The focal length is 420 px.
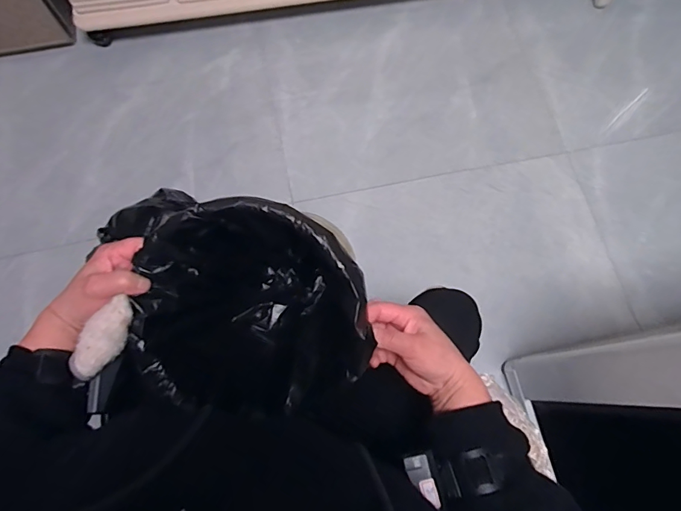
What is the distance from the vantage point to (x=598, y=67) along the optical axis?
132.8 cm

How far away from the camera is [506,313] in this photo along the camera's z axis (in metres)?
1.028

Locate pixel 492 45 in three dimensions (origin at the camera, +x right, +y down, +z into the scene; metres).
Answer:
(0.477, -0.661, 1.332)

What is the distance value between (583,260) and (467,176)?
37.0cm

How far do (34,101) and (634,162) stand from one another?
1704 mm

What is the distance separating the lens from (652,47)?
4.369 ft

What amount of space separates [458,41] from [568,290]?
2.698 feet

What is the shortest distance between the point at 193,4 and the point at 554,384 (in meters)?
1.339

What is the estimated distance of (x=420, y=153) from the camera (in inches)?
46.07

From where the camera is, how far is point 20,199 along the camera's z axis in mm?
1108

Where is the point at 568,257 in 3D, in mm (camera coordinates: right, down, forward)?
(599, 4, 1114)

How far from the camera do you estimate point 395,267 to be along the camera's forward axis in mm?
1090

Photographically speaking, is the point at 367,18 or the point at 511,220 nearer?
the point at 511,220

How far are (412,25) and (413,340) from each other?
1.188 m

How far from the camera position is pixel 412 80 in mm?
1258

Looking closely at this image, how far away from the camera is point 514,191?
45.65 inches

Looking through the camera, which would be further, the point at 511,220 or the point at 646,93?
the point at 646,93

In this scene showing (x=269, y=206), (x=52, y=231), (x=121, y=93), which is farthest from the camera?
(x=121, y=93)

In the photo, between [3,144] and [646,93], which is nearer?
[3,144]

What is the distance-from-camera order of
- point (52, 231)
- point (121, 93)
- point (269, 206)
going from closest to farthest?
point (269, 206) < point (52, 231) < point (121, 93)

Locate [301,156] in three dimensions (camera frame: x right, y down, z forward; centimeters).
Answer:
(-10.8, -27.3, 117.2)

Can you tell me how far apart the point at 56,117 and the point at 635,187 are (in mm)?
1614

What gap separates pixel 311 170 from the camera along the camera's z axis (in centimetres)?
115.8
